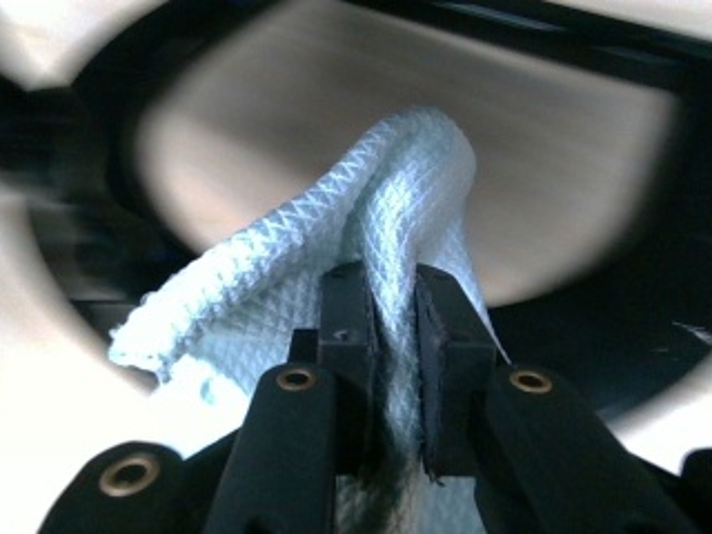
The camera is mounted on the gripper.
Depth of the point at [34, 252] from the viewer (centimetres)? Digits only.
15.9

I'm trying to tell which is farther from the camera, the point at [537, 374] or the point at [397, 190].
point at [397, 190]

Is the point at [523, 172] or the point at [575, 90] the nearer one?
point at [523, 172]

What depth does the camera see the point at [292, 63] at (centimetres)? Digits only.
22.3

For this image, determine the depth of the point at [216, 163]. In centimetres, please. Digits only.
18.4

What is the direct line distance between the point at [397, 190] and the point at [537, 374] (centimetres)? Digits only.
4.7

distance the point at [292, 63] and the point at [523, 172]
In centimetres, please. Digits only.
11.7

